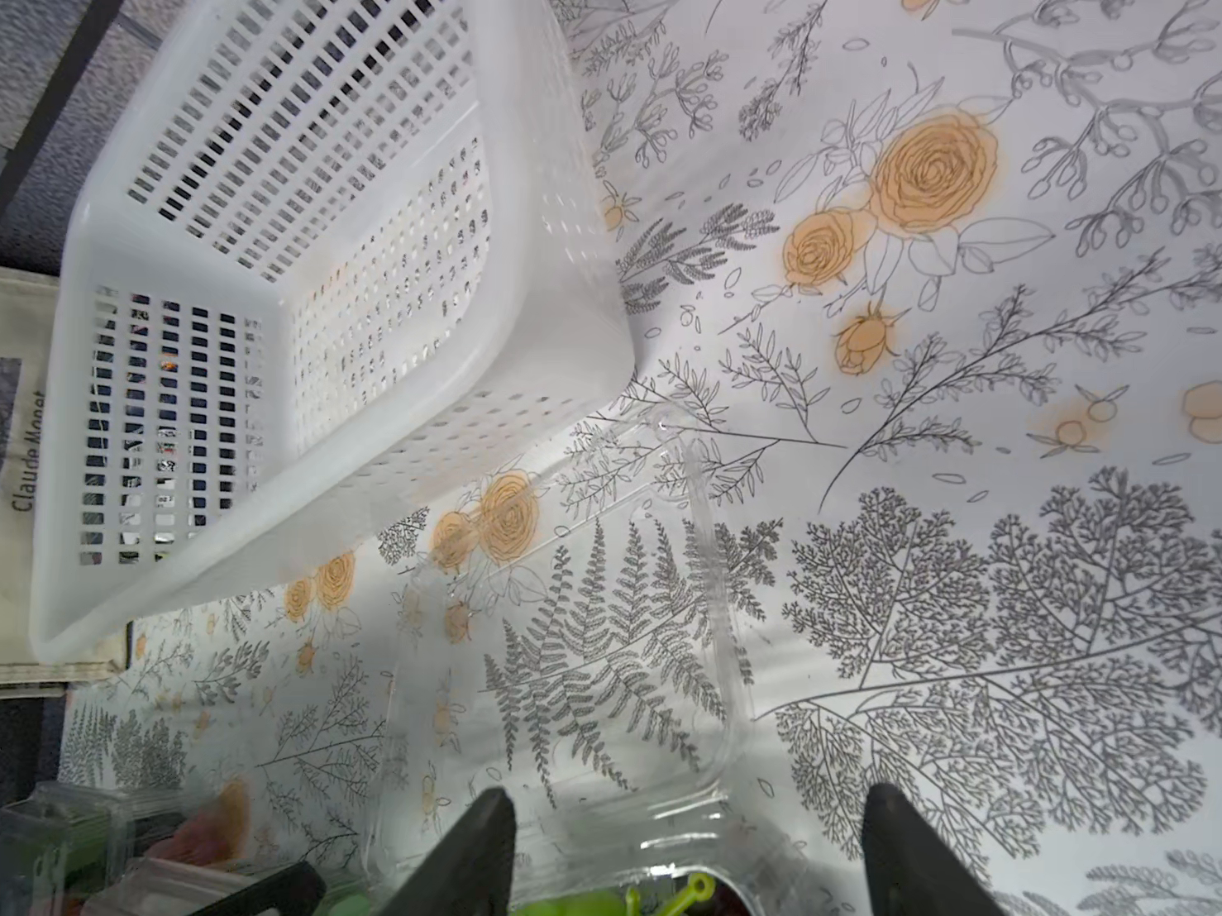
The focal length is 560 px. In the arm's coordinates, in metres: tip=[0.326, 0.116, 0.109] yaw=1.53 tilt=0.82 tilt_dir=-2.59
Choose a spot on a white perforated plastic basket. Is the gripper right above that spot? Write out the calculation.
White perforated plastic basket: pixel (340, 312)
Going straight down, the gripper lands at: (840, 724)
Gap right in the image: about -0.310 m
Gap up in the image: about 0.211 m
Image right, in the arm's axes = (cos(yaw), sin(yaw)) = (cos(1.53), sin(1.53)) = (0.041, 0.999)
Image up, in the arm's axes = (-sin(yaw), cos(yaw)) = (-0.999, 0.041)
Move = gap right * image right + gap up * image up = -0.310 * (0.041, 0.999) + 0.211 * (-0.999, 0.041) = (-0.223, -0.301) m
Goal = tip + move = (0.326, 0.116) + (-0.223, -0.301) = (0.103, -0.185) m
Distance to move = sqrt((-0.223)^2 + (-0.301)^2) = 0.375 m
Lined up (within 0.02 m)? 0.375 >= 0.02, so no
